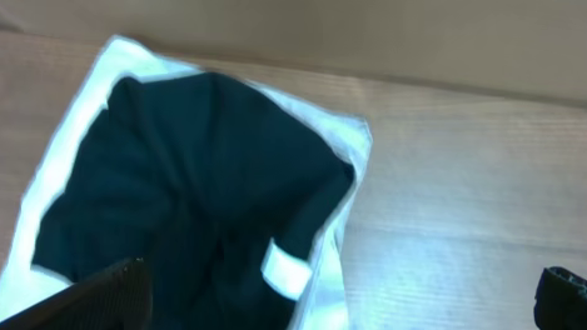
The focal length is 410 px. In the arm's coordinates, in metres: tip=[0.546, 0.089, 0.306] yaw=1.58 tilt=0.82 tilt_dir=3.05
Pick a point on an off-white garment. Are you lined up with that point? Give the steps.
Off-white garment: at (317, 320)
Going straight down, the gripper lands at: (308, 288)
Error right in the image ≈ 0.009 m
Error up in the image ≈ -0.026 m
Image right, in the arm's axes = (cos(yaw), sin(yaw)) = (cos(1.58), sin(1.58)) = (-0.009, 1.000)
Image up, in the arm's axes = (-sin(yaw), cos(yaw)) = (-1.000, -0.009)
Move = error right * image right + error up * image up = 0.009 * (-0.009, 1.000) + (-0.026) * (-1.000, -0.009) = (0.026, 0.009) m
New position = tip + move = (0.546, 0.089) + (0.026, 0.009) = (0.572, 0.098) m
Distance to move = sqrt(0.026^2 + 0.009^2) = 0.028 m
Lined up (within 0.02 m)? 0.028 >= 0.02, so no
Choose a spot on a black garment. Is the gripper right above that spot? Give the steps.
Black garment: at (207, 176)
Going straight down, the gripper lands at: (308, 288)
Error right in the image ≈ -0.082 m
Error up in the image ≈ 0.079 m
Image right, in the arm's axes = (cos(yaw), sin(yaw)) = (cos(1.58), sin(1.58)) = (-0.009, 1.000)
Image up, in the arm's axes = (-sin(yaw), cos(yaw)) = (-1.000, -0.009)
Move = error right * image right + error up * image up = -0.082 * (-0.009, 1.000) + 0.079 * (-1.000, -0.009) = (-0.078, -0.083) m
New position = tip + move = (0.546, 0.089) + (-0.078, -0.083) = (0.468, 0.006) m
Distance to move = sqrt((-0.078)^2 + (-0.083)^2) = 0.114 m
Lined up (within 0.02 m)? 0.114 >= 0.02, so no
